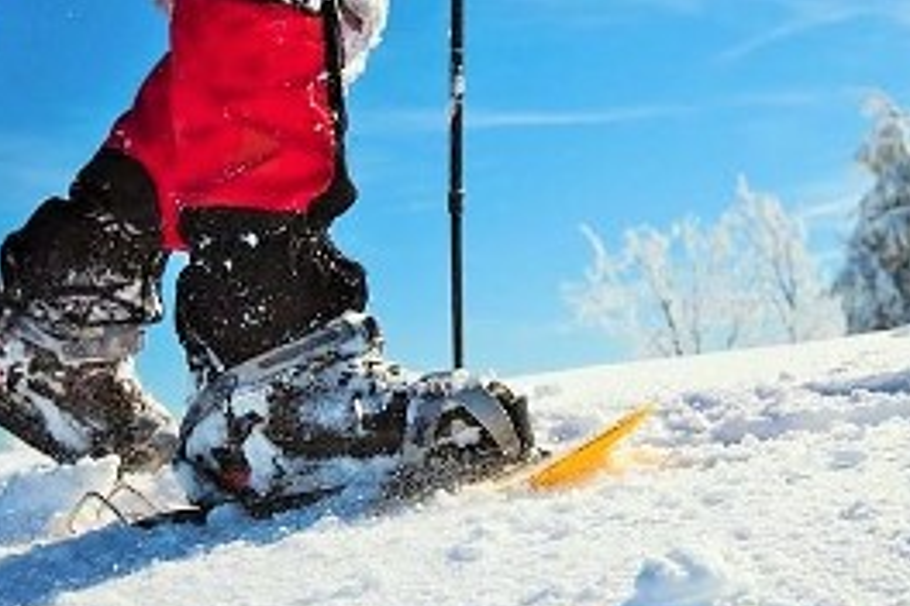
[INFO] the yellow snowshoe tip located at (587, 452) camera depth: 1.36 metres
